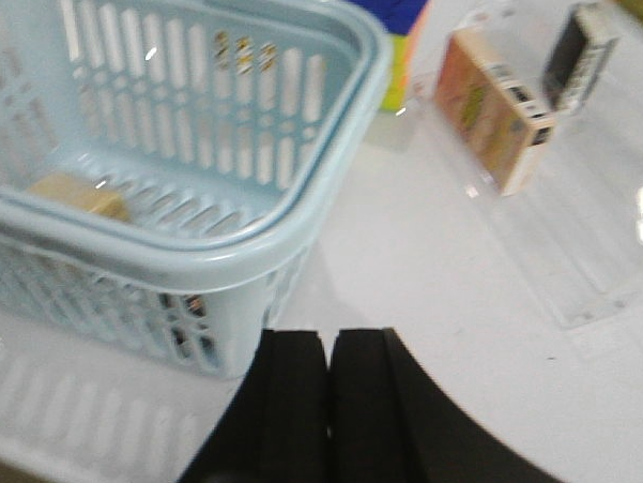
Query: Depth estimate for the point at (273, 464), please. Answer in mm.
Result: The camera is 74 mm from the point at (273, 464).
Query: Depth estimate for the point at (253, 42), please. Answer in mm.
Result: The camera is 370 mm from the point at (253, 42).
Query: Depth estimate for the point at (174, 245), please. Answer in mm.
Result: The camera is 223 mm from the point at (174, 245).
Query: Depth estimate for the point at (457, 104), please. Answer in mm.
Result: The camera is 533 mm from the point at (457, 104).
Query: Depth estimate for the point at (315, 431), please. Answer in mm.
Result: The camera is 82 mm from the point at (315, 431).
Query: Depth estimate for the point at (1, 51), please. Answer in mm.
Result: The camera is 401 mm from the point at (1, 51).
